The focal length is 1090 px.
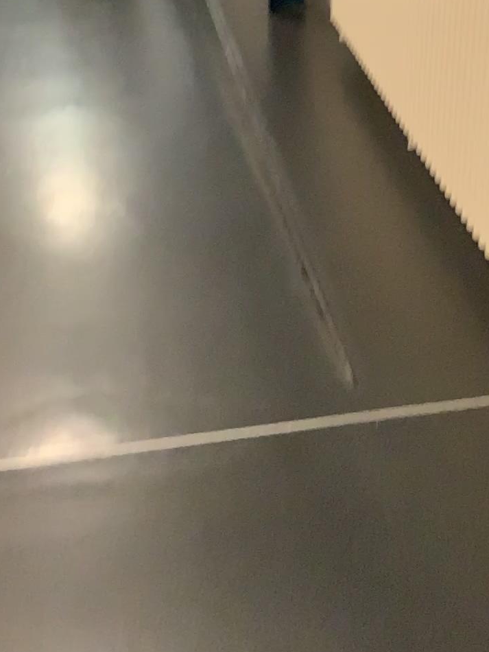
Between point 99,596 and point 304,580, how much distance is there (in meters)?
0.36

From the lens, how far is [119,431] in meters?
2.35

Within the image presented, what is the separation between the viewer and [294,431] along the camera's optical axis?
231 centimetres

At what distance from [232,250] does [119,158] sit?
0.86m

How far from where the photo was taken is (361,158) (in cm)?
334

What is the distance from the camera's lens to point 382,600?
191cm

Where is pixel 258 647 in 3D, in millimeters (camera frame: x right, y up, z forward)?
(25, -524, 1839)

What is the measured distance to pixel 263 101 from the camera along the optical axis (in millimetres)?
3792

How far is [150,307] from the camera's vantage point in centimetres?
279

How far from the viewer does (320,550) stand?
2017 millimetres

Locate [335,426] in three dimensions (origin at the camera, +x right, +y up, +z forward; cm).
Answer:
(19, -21, 231)

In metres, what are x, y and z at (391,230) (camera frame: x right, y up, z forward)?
(0.41, 0.26, 2.98)

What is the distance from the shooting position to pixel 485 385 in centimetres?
239

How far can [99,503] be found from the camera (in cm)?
215
